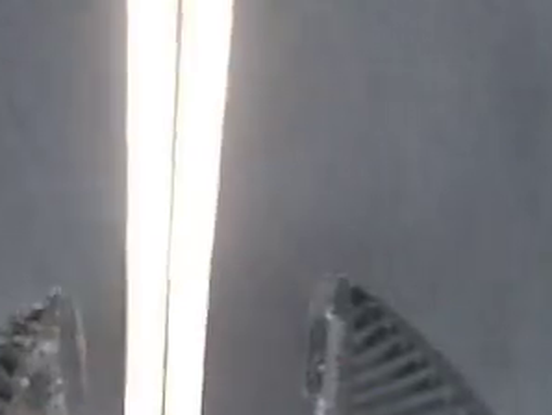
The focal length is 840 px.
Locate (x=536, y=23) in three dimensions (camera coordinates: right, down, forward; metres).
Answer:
(0.040, -0.029, 0.141)

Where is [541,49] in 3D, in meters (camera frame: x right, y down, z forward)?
(0.042, -0.026, 0.143)

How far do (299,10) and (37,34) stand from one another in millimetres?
41

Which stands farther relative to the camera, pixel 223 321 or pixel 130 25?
pixel 223 321

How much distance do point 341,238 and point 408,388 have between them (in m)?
0.05

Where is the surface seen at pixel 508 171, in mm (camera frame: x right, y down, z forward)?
(39, -6, 152)

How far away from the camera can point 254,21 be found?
0.13 m

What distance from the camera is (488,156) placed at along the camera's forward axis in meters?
0.15

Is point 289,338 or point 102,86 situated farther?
point 289,338

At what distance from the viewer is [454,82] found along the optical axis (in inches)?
5.60

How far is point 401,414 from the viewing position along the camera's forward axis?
0.10 metres

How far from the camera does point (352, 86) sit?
0.14 m

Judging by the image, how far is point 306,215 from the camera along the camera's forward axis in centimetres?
14.8

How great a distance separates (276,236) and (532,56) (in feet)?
0.17

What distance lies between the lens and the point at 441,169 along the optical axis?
0.490 ft

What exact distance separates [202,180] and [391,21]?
1.53 inches

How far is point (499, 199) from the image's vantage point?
15.4 centimetres

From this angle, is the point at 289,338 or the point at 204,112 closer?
the point at 204,112

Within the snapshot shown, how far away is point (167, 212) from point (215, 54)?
28mm

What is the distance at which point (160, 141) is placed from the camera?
131 millimetres

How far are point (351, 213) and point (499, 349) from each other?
43 millimetres
